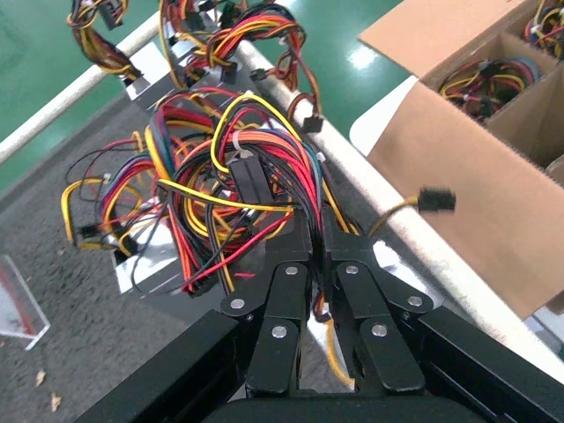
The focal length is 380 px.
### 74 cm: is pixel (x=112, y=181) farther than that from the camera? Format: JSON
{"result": false}

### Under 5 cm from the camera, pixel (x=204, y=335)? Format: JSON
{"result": false}

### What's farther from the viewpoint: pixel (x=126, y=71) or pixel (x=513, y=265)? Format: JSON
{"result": "pixel (x=126, y=71)"}

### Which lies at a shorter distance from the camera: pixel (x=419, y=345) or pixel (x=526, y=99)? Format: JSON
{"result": "pixel (x=419, y=345)"}

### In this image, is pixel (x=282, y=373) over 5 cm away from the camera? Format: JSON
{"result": true}

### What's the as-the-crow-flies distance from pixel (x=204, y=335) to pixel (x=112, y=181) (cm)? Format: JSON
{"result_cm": 24.5}

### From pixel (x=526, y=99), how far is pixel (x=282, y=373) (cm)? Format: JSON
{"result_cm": 41.3}

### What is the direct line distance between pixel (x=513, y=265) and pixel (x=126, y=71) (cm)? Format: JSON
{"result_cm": 47.0}

